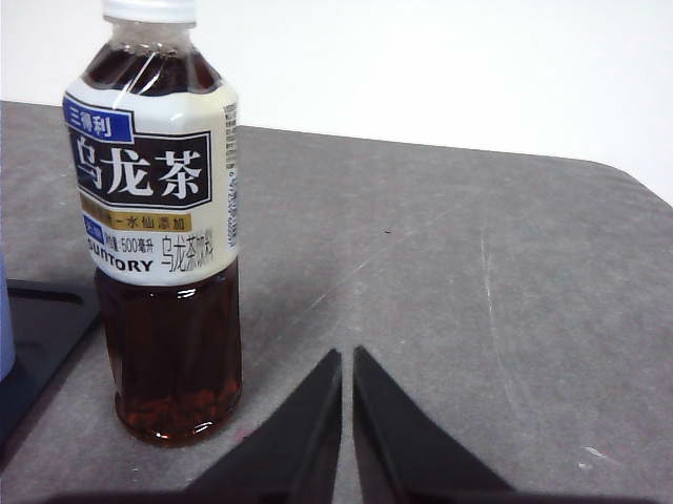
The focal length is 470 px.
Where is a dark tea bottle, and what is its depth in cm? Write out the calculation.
Location: (163, 232)
Edges: (83, 223), (235, 220)
Span in pixels = sqrt((235 - 83)^2 + (223 - 220)^2) = 152 px
Actual span ≈ 5.8 cm
Distance from the camera = focal length * actual span / span in pixels = 470 * 5.8 / 152 = 17.9 cm
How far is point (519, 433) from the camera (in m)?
0.268
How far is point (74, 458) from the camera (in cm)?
22.6
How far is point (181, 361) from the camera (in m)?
0.213
